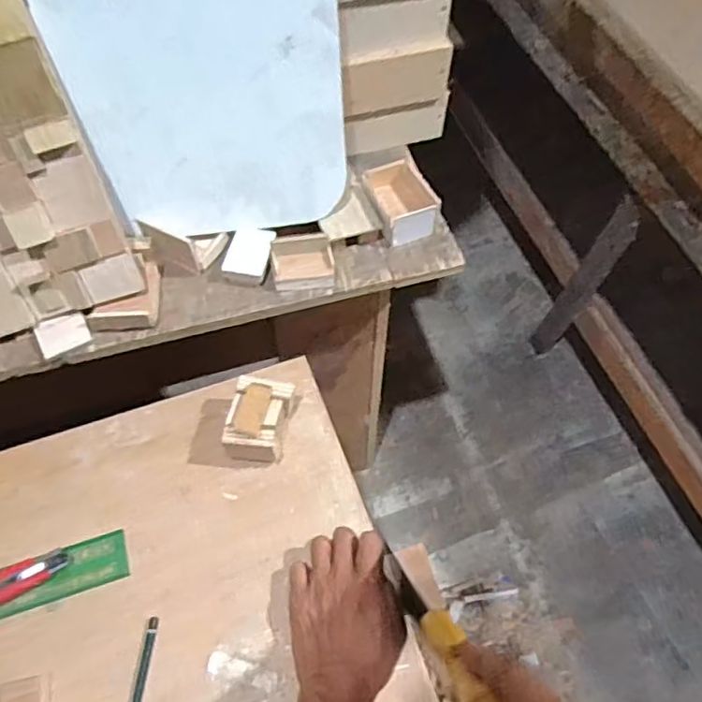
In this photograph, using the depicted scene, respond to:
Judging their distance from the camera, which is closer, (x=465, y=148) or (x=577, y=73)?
(x=577, y=73)

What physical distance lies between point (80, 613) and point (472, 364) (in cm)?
119.0

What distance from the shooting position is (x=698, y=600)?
1311 mm

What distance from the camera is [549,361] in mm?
1585

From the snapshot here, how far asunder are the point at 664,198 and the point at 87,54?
0.956 m

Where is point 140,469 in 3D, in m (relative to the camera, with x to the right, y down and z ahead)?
(-0.213, 0.120, 0.611)

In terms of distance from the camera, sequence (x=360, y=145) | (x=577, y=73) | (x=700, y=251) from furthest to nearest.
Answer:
(x=577, y=73)
(x=700, y=251)
(x=360, y=145)

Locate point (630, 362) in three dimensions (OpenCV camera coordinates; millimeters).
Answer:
(629, 26, 1356)

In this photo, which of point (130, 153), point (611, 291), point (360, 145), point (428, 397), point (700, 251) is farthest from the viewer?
point (611, 291)

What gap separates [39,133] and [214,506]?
0.390 metres

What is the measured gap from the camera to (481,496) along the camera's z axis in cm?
140.8

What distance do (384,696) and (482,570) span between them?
0.858 m

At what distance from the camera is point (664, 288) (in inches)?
65.44

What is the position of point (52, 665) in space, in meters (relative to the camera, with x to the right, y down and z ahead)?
(-0.255, 0.269, 0.516)

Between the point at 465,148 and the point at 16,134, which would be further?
the point at 465,148

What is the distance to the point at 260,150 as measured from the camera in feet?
2.204

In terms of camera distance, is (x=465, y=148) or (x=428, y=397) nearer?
(x=428, y=397)

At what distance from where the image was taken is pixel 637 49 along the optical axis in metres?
1.034

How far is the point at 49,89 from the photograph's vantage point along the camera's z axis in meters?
0.561

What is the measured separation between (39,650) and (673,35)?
4.291ft

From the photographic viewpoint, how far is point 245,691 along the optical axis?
1.681 ft

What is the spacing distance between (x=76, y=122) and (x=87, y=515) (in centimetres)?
39.1

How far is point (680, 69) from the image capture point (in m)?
1.055
